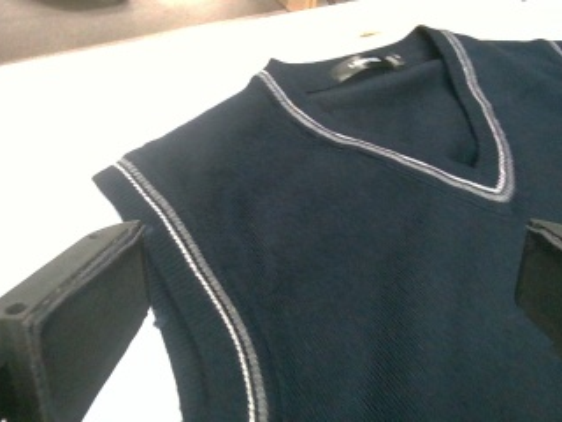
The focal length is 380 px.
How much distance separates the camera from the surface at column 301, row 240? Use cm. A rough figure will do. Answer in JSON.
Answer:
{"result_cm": 20}
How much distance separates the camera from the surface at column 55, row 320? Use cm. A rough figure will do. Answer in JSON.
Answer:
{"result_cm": 6}
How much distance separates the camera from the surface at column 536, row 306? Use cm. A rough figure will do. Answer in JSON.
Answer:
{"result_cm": 8}
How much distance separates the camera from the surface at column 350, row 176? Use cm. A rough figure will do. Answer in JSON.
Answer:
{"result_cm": 22}
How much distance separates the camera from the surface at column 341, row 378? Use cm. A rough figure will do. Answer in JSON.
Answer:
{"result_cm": 16}
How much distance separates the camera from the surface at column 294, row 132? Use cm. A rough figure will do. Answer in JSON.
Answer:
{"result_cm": 24}
